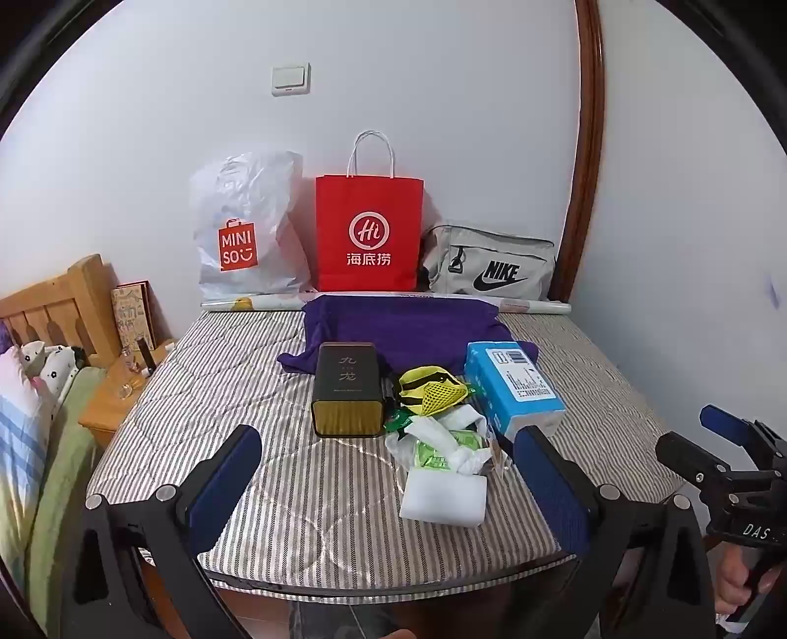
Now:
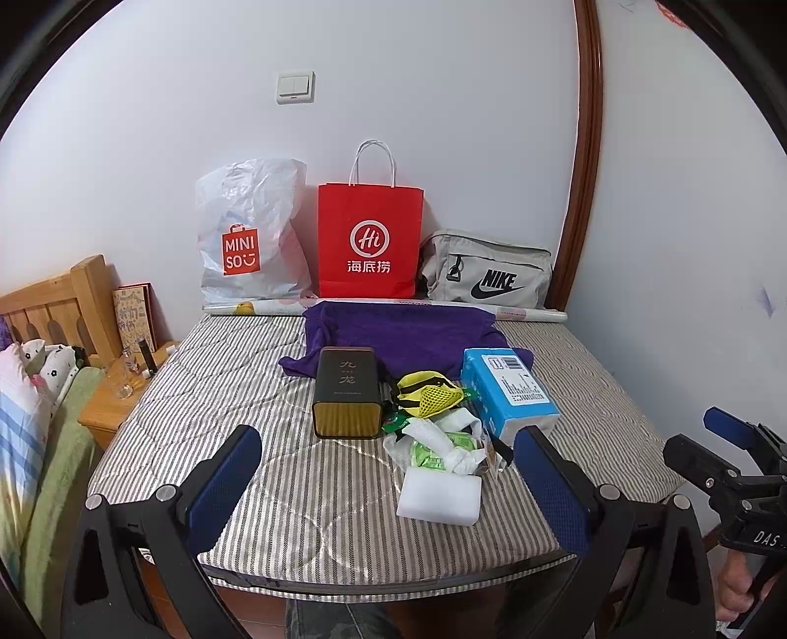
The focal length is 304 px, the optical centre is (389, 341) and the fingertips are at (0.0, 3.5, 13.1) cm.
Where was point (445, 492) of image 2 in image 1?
[450, 493]
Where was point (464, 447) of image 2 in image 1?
[469, 445]
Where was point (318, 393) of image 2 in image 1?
[318, 391]
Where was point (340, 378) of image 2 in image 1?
[340, 374]
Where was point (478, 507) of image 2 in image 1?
[484, 507]
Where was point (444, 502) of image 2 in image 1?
[449, 503]
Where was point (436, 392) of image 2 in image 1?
[439, 389]
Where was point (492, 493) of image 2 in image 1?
[497, 492]
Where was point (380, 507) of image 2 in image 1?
[383, 508]
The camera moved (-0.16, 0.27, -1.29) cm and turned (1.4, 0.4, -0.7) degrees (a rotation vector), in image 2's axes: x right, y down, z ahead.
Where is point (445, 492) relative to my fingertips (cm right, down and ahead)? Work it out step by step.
Match in image 1: (450, 493)
Lens distortion: large, but it mostly cancels out here
Without the rotation = (450, 493) rotated by (-1.4, -0.4, 0.7) degrees = (447, 503)
Shift in y = 503 − 492 = 11 px
Pixels from centre = 503 − 341 = 162 px
Depth = (focal length × move down − pixels from centre × move ahead) / shift = (304 × 0.27 − 162 × (-1.29)) / 11 = (82.08 − (-208.98)) / 11 = 291.06 / 11 = 26.5 cm
Right of the camera ≈ 5.5 cm
Down from the camera ≈ 14.7 cm
Offset = (right, down, depth) − fingertips = (5.5, 14.7, 26.5) − (0.0, 3.5, 13.1) = (5.5, 11.2, 13.4) cm
Between the fingers? no
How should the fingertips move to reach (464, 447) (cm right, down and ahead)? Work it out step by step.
Match in image 1: (469, 445)
Lens distortion: small
Without the rotation = (469, 445) rotated by (-1.4, -0.4, 0.7) degrees = (466, 454)
Shift in y = 454 − 447 = 7 px, too small to triangulate
Depth ≈ 30.8 cm
Right of the camera ≈ 8.2 cm
Down from the camera ≈ 11.5 cm
Offset = (right, down, depth) − fingertips = (8.2, 11.5, 30.8) − (0.0, 3.5, 13.1) = (8.2, 8.0, 17.7) cm
Between the fingers? no
